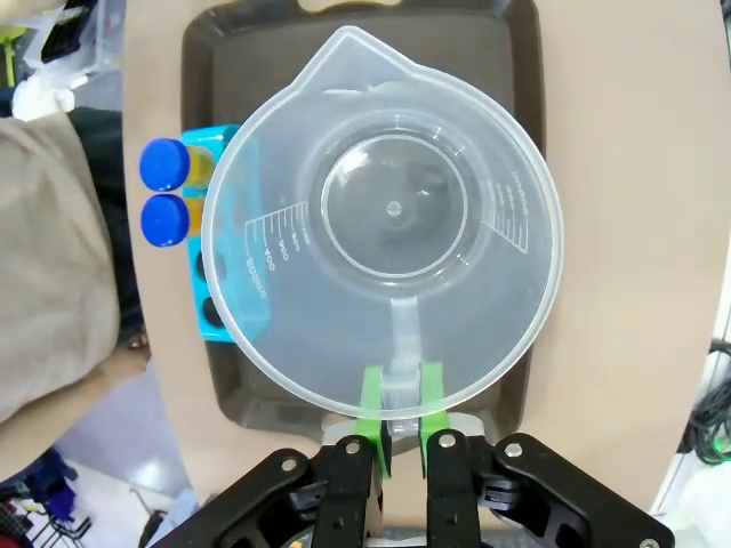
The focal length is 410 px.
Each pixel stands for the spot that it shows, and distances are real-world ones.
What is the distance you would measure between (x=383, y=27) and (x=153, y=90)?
221mm

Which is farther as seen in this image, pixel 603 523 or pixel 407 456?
pixel 407 456

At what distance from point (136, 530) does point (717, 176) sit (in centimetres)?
305.3

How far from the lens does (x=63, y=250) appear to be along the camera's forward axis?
353 mm

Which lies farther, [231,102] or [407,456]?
[407,456]

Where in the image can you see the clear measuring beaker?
(388, 228)

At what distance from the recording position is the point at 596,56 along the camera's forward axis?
10.65 inches

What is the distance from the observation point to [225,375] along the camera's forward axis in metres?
0.380

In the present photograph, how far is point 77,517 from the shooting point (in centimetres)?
217.1

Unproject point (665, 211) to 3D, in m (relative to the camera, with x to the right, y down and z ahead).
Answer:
(0.259, -0.060, 0.297)

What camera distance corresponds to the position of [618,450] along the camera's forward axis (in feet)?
1.203

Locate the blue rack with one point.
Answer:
[211, 325]

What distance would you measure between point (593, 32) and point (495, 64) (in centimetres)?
9.6

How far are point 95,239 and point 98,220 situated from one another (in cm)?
2.1

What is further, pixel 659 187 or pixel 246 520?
pixel 659 187

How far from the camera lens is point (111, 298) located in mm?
434

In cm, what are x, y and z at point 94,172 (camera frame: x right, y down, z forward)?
(-32.4, -12.6, 40.2)

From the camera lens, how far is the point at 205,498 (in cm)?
47.3

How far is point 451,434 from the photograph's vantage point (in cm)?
10.7
